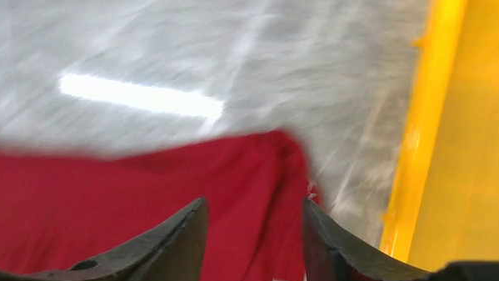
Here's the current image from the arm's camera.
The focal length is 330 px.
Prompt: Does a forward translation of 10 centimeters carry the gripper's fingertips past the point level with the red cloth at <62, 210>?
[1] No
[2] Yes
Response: [2] Yes

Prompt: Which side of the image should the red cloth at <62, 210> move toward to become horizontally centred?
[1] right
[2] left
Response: [1] right

